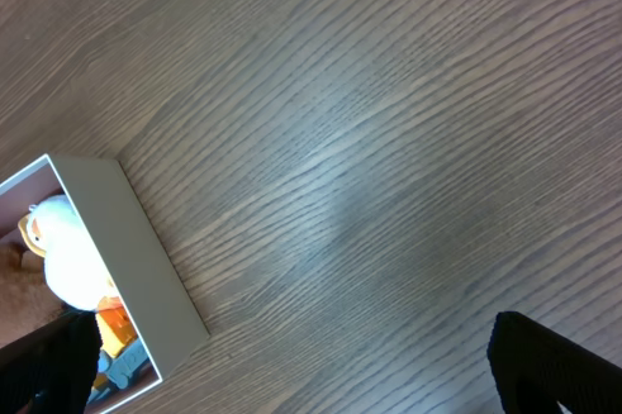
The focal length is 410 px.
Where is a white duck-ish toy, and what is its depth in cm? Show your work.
Location: (53, 229)
Opposite edges: (39, 203), (94, 309)
Size in the image = sqrt((94 - 39)^2 + (309 - 203)^2) = 119 px
Physical size ≈ 10.6 cm
Distance from the camera = focal length * physical size / size in the image = 410 * 10.6 / 119 = 36.5 cm
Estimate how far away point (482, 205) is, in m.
0.33
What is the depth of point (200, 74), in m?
0.38
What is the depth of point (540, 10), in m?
0.33
